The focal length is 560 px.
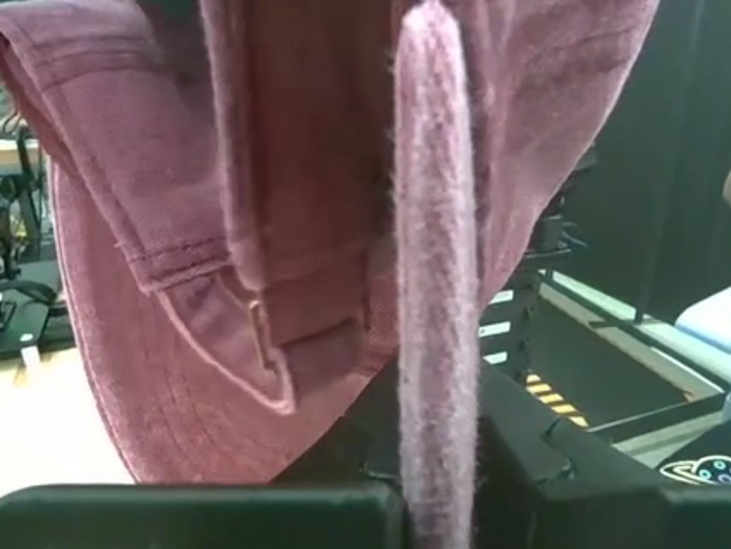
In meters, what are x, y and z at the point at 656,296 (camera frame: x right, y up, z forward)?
(1.228, -0.095, 2.296)

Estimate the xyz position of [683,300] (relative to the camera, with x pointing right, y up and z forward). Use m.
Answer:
(1.271, -0.104, 2.164)

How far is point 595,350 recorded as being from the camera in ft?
7.261

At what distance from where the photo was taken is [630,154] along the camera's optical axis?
2261 millimetres

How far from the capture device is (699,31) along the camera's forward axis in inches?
73.07

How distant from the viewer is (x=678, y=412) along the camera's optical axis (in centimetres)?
182.2

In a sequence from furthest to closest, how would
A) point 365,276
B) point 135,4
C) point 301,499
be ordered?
point 135,4, point 365,276, point 301,499

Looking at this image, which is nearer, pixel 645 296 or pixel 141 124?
pixel 141 124

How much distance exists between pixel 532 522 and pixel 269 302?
0.077 meters

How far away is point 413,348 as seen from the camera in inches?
2.39

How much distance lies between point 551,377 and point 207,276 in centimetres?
206.7

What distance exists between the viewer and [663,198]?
215.8cm

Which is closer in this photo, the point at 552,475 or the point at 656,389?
the point at 552,475

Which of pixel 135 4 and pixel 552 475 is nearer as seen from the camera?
pixel 552 475

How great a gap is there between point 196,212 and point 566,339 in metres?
2.350

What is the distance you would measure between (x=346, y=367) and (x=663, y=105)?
2.334 m

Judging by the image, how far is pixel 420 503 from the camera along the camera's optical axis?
6.3cm

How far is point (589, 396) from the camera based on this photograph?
1924mm

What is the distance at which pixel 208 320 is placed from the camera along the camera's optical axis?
0.142 metres

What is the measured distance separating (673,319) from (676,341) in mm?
94

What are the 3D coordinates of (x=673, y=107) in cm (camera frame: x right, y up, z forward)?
(114.5, 62.0, 201.7)

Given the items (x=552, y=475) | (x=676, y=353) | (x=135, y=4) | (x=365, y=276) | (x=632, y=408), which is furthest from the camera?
(x=676, y=353)

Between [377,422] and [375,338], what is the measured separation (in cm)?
6.2
